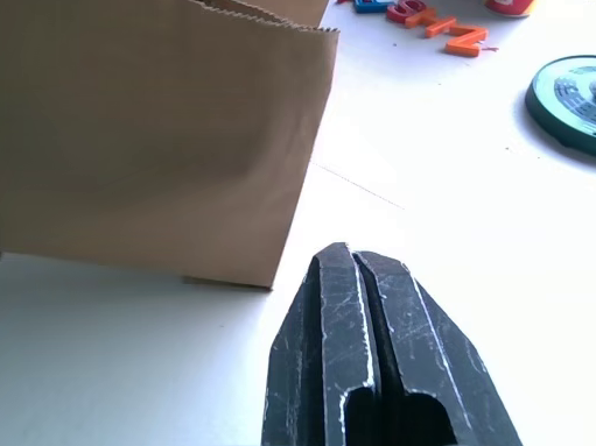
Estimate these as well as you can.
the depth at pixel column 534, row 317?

From the viewpoint of this photo, pixel column 534, row 317 is 233 mm away.

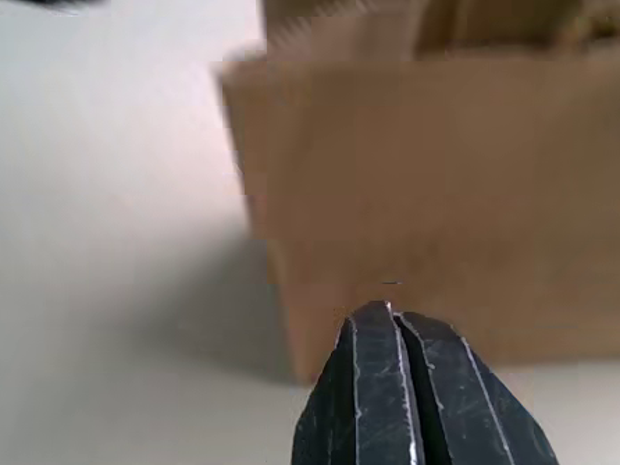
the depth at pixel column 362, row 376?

From the viewpoint of this photo, pixel column 362, row 376 is 67 mm away.

